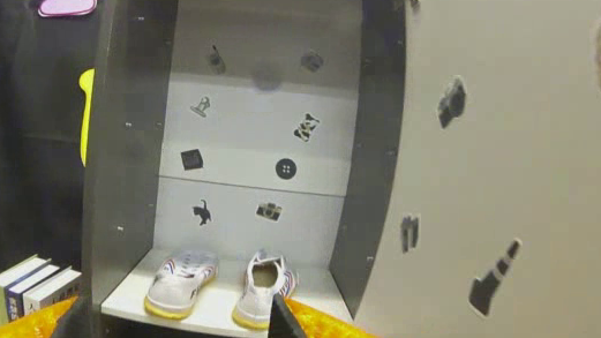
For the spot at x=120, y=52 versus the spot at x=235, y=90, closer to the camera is the spot at x=120, y=52.
